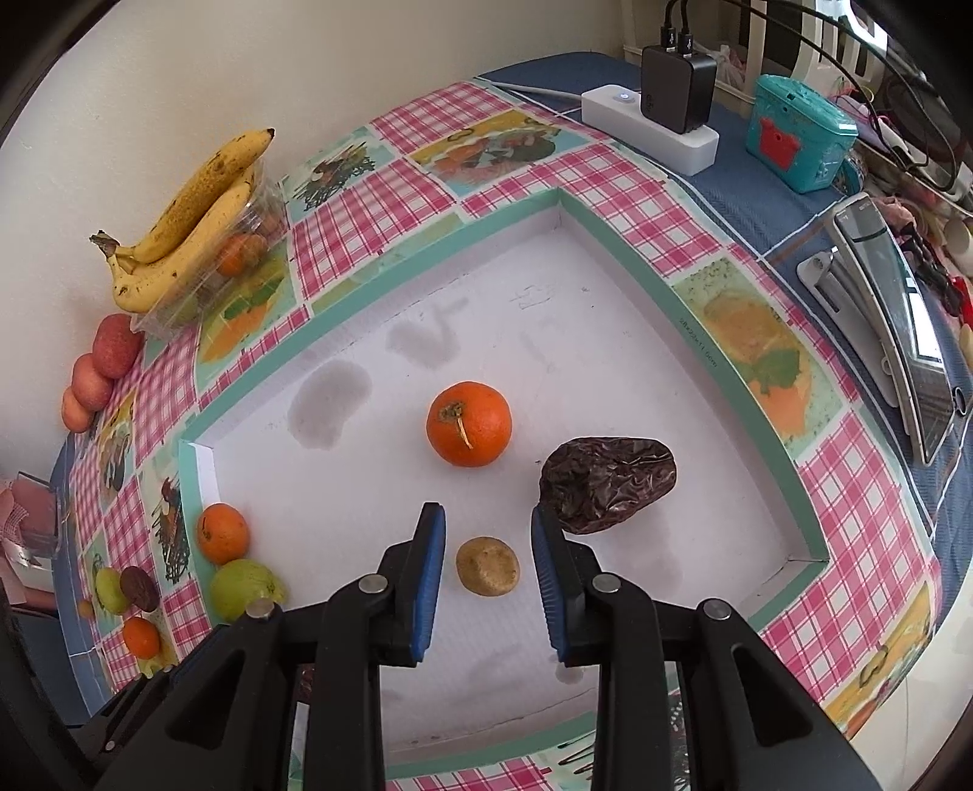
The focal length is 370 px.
the small brown fruit @ (x=488, y=566) est. width = 25 millimeters
more distant: the small brown fruit @ (x=488, y=566) or the power strip = the power strip
camera range to the larger dark wrinkled fruit @ (x=609, y=478) = 124 millimeters
